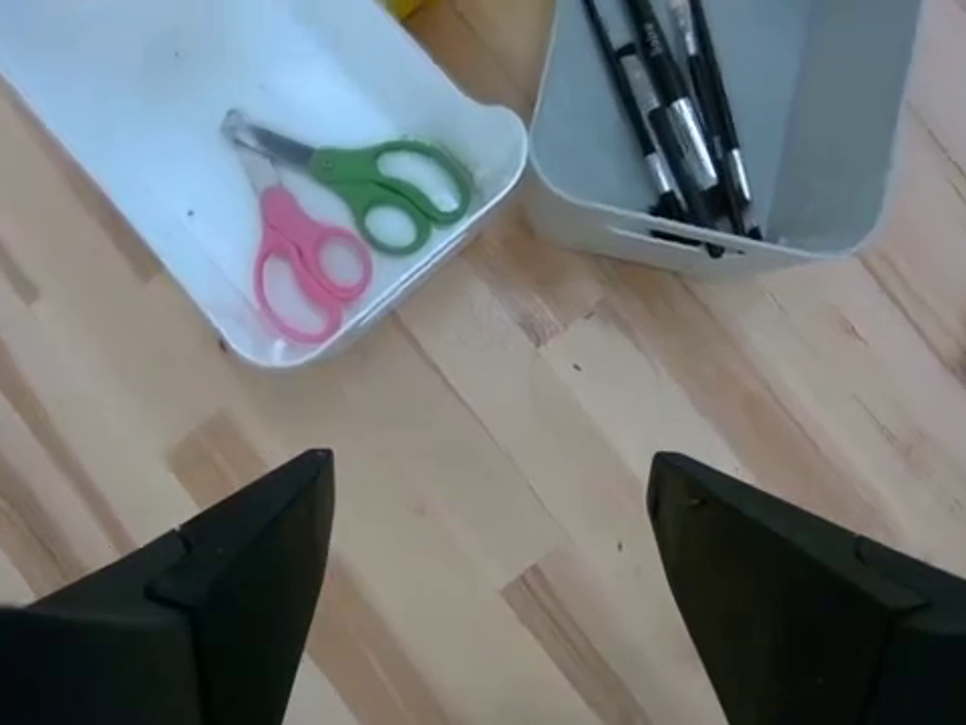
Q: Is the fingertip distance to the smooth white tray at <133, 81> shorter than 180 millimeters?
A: No
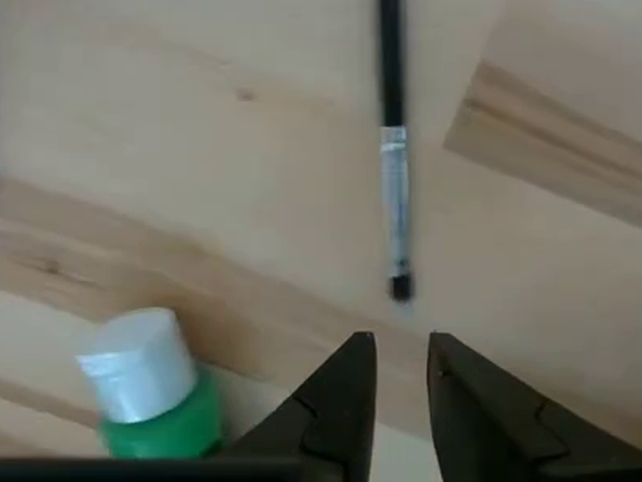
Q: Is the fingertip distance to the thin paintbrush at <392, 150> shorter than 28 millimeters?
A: No
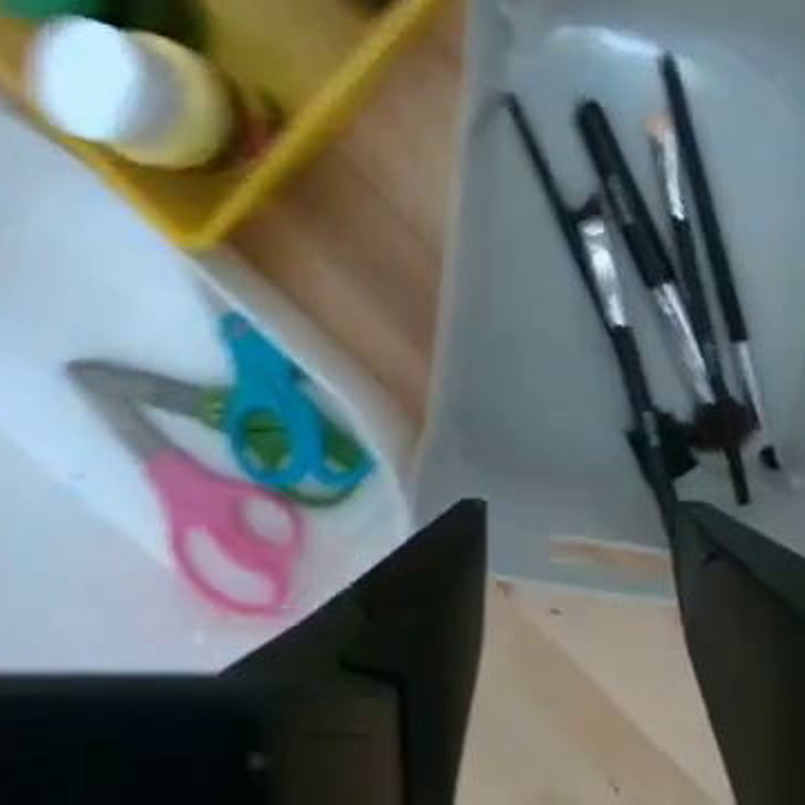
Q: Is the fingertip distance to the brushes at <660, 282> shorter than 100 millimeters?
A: No
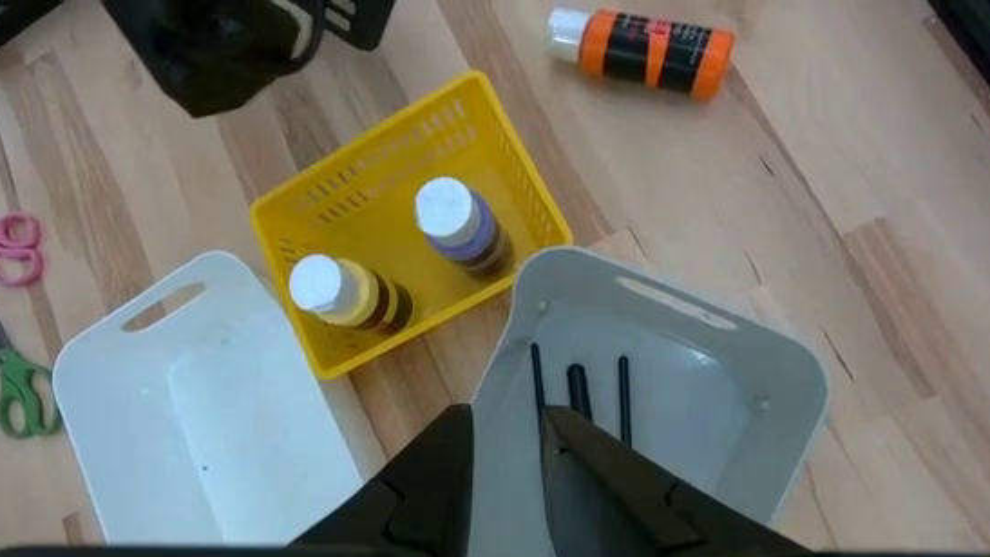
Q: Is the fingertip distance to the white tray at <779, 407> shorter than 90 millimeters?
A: No
